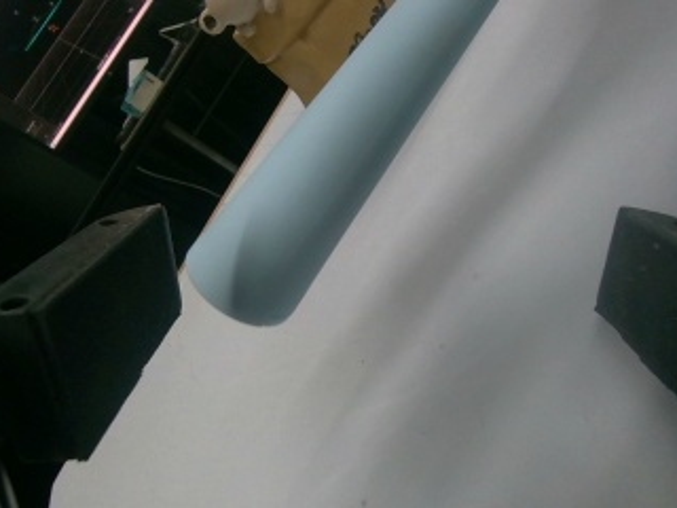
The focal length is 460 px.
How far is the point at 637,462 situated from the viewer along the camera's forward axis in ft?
0.268

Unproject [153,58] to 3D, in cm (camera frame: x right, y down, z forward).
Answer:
(-58.9, -62.6, 150.1)

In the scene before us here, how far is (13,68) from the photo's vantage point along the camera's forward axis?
4.392 feet

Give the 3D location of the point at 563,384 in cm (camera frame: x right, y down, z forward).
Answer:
(5.1, 2.9, 10.0)

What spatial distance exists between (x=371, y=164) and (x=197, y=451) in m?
0.178

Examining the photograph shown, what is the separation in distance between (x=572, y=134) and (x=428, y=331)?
7.3 centimetres

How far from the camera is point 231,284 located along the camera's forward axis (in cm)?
10.2

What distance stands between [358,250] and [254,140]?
5.289 ft

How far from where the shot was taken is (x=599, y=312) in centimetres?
10.0

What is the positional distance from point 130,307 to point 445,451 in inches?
3.31

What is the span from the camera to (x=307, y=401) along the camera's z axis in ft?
0.567

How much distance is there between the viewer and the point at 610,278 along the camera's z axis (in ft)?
0.251

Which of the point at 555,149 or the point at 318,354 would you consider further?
the point at 318,354

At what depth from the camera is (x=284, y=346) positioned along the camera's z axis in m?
0.207

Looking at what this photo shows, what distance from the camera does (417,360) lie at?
0.139 meters

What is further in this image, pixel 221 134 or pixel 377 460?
pixel 221 134

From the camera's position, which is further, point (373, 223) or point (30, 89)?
point (30, 89)

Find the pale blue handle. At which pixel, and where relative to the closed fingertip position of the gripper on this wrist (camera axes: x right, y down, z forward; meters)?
(341, 159), offset (-0.011, -0.017, -0.002)
